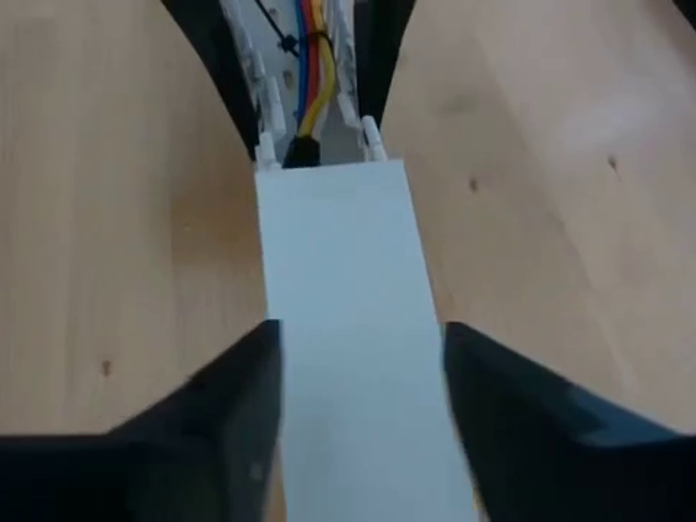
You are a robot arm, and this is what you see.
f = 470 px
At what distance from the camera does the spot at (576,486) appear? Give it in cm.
6.0
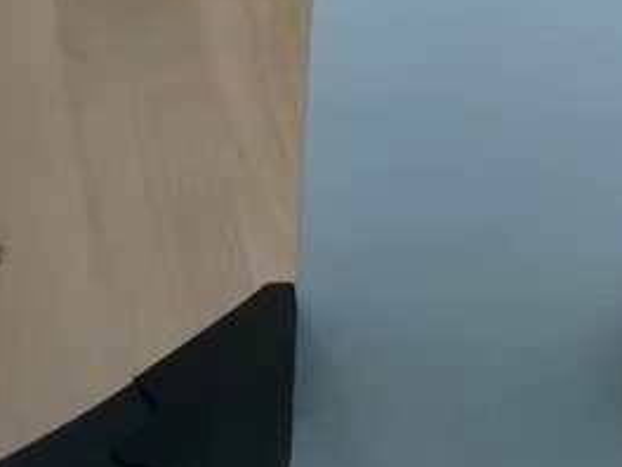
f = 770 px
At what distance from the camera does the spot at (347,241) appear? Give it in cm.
10.4
